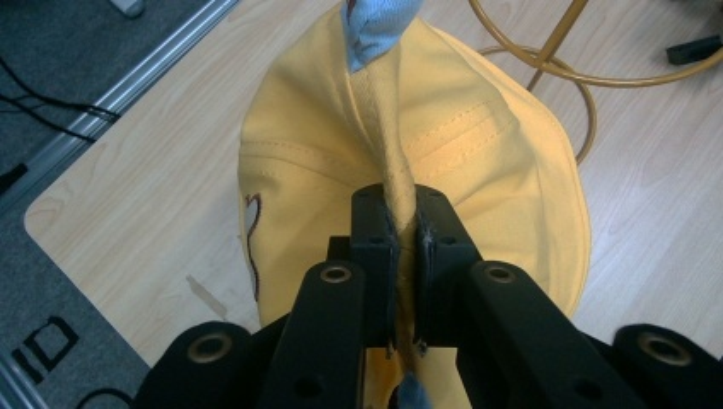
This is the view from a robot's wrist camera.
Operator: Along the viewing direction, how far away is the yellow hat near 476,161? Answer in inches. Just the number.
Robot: 5
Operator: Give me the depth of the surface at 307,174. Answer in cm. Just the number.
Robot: 14
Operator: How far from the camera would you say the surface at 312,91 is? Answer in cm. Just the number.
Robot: 13
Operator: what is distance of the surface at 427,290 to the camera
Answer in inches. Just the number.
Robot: 3
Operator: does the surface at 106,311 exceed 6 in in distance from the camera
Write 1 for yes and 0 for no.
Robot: 1
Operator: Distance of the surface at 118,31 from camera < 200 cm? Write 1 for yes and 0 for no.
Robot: 1
